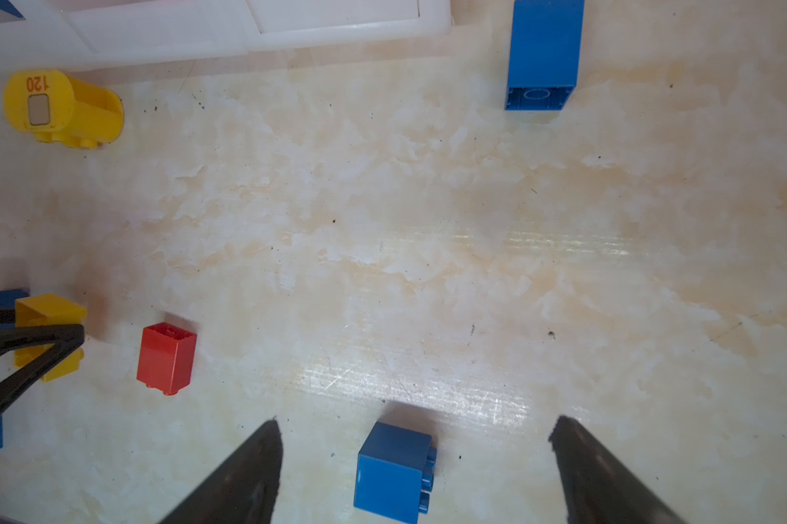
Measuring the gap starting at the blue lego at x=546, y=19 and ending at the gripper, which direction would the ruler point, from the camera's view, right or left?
Left
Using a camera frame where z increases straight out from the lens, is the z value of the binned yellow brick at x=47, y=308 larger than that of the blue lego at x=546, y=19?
Yes
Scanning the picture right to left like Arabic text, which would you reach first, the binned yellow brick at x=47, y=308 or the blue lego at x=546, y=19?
The blue lego
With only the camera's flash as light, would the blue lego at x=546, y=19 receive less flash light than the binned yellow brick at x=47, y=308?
No
